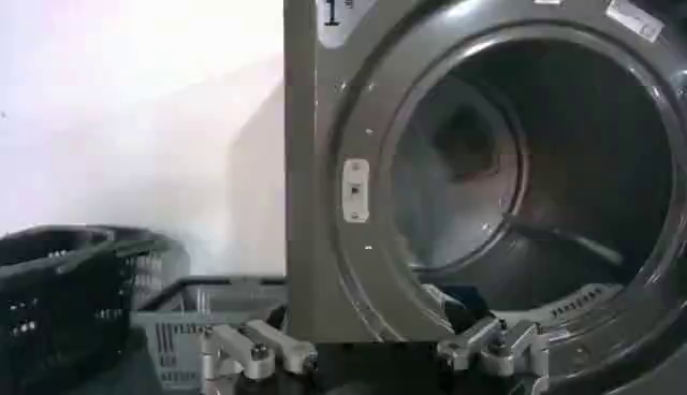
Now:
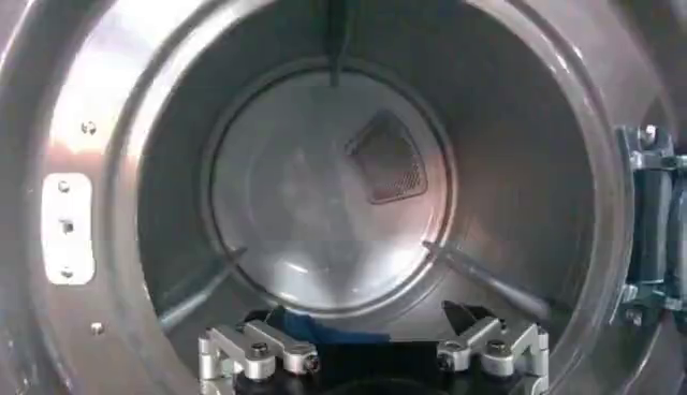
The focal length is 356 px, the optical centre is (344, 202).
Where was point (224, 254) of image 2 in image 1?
hidden
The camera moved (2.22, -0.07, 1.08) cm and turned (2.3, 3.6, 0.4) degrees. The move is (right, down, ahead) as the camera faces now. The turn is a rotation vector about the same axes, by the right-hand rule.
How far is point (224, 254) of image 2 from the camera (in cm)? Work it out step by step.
In image 1: hidden, so can't triangulate
Estimated depth: about 88.0 cm
